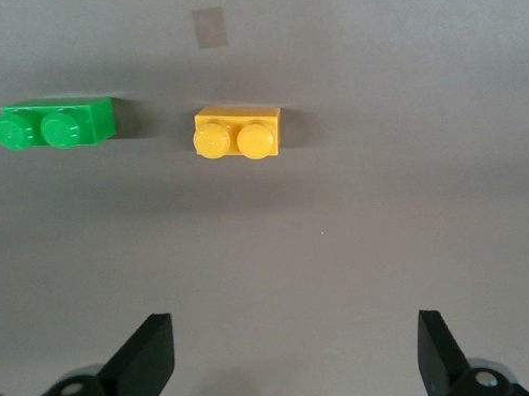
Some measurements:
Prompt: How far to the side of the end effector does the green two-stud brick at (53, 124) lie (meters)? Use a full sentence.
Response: Measured sideways from the fingers, the position of the green two-stud brick at (53, 124) is 0.178 meters to the left.

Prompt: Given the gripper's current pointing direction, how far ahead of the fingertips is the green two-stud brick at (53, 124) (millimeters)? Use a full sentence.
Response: In the pointing direction, the distance still to close between the jaws and the green two-stud brick at (53, 124) is 129 millimeters.

